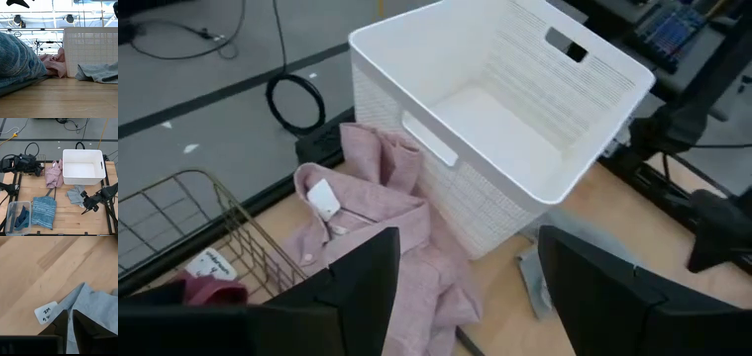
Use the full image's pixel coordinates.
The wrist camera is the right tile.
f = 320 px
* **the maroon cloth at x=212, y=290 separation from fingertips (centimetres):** 31.5
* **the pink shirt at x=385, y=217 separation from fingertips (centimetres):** 27.0
